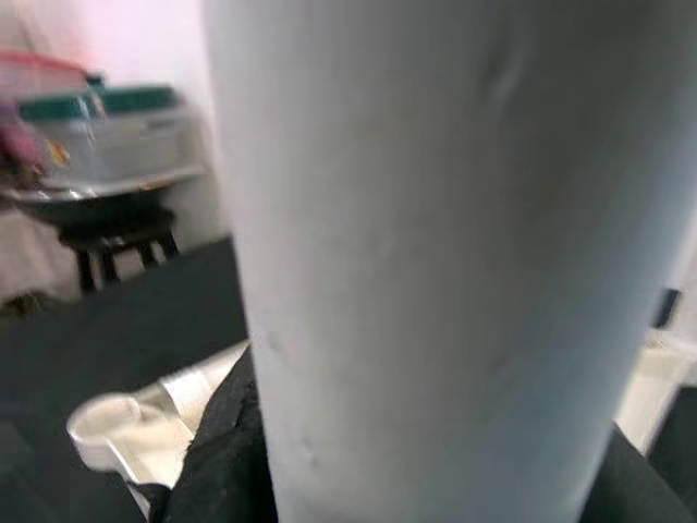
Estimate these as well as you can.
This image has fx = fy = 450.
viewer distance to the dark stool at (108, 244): 36.1 in
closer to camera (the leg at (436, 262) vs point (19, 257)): the leg at (436, 262)
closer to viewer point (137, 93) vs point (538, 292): point (538, 292)
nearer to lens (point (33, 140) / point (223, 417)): point (223, 417)
